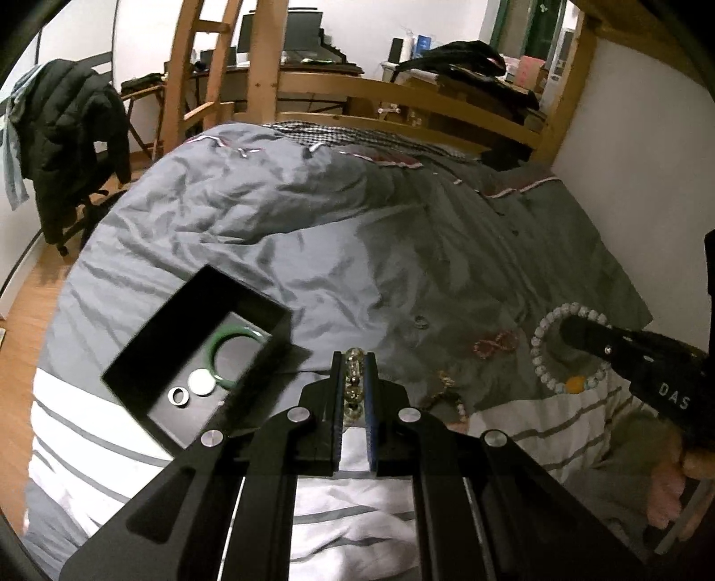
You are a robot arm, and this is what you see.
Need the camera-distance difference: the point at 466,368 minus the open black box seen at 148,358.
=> 9.2 centimeters farther.
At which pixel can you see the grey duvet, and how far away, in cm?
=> 313,233, 38.6 centimeters
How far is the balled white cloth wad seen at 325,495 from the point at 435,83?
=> I don't see the balled white cloth wad anywhere in the frame.
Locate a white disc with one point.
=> 201,382
